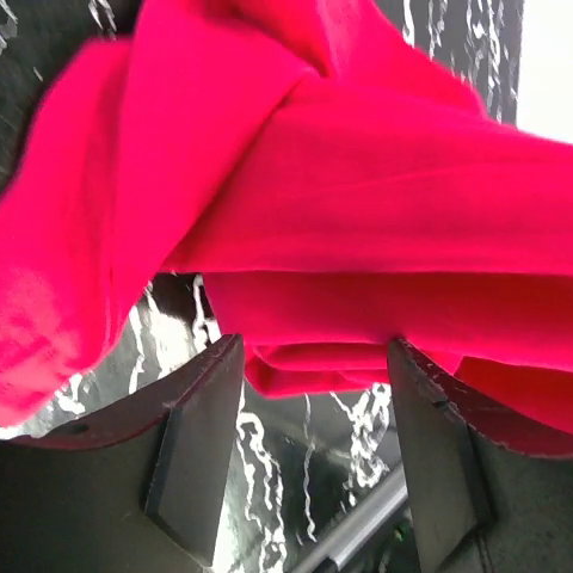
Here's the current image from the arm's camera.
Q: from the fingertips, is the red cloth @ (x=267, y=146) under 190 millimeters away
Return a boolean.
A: true
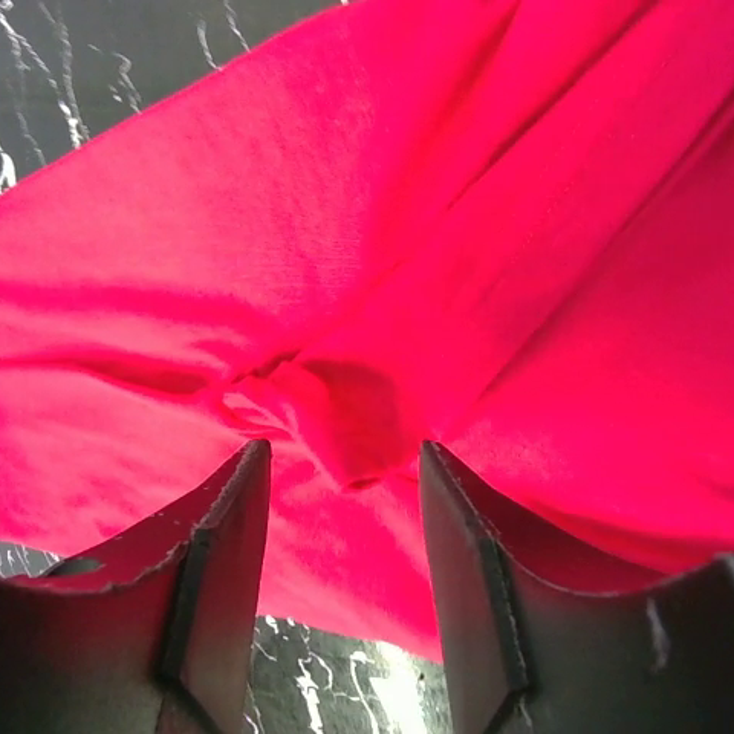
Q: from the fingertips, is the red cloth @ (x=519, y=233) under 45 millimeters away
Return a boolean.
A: false
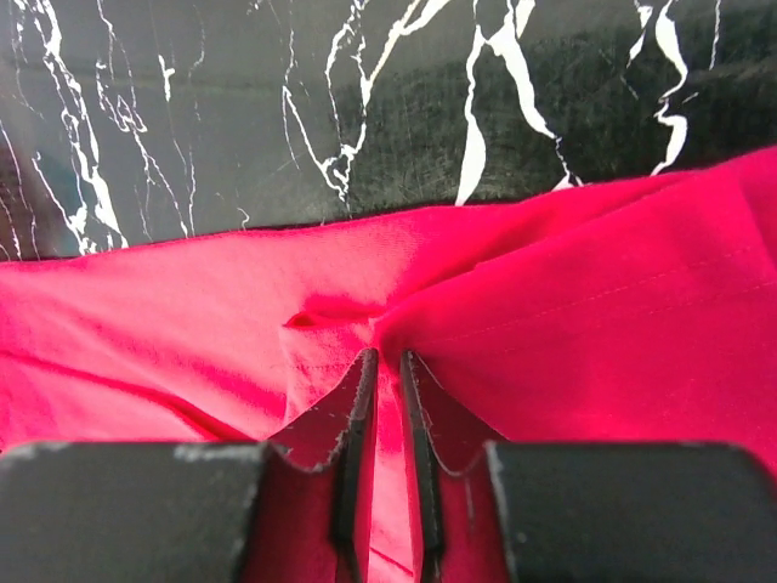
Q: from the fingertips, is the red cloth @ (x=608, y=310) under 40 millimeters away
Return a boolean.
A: false
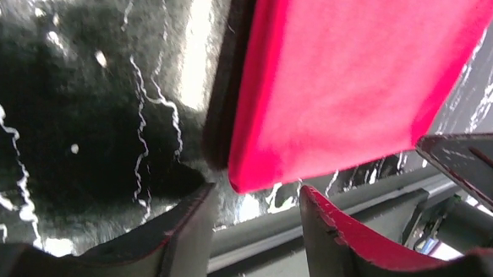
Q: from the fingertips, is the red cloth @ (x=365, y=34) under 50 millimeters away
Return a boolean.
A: false
